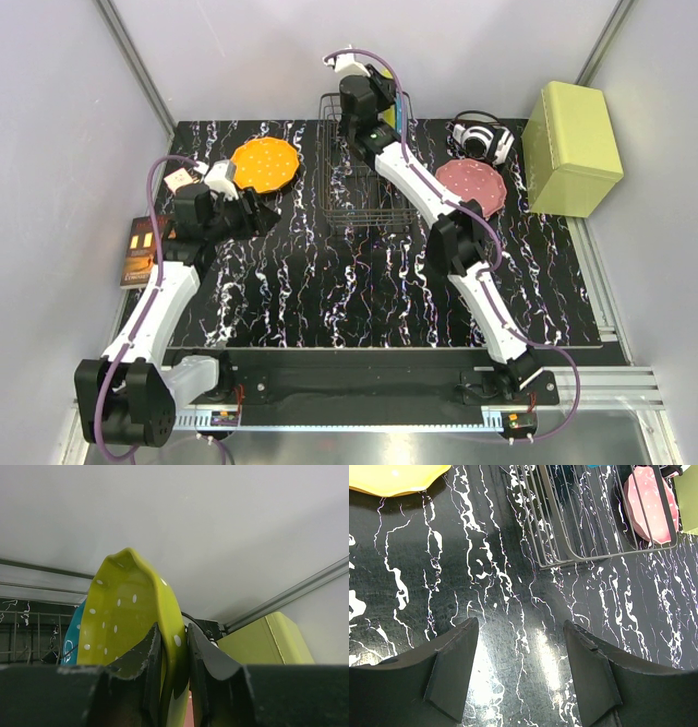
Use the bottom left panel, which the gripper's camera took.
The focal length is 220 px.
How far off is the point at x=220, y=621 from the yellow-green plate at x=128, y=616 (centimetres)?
54

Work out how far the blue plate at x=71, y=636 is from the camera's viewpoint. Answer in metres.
0.33

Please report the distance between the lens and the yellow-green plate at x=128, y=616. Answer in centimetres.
22

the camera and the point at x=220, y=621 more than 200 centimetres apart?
Nope

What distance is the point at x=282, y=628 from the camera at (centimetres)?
49

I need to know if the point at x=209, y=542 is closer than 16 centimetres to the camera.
Nope

